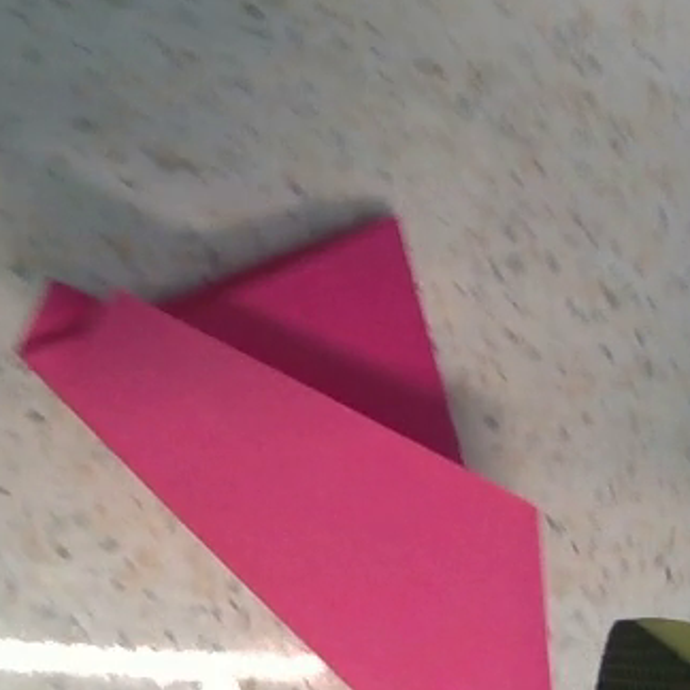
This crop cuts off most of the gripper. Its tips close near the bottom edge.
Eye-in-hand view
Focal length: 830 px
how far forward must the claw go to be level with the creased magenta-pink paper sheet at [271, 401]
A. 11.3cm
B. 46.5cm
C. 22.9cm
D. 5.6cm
D
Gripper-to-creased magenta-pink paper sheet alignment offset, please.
right 0.4cm and up 0.1cm
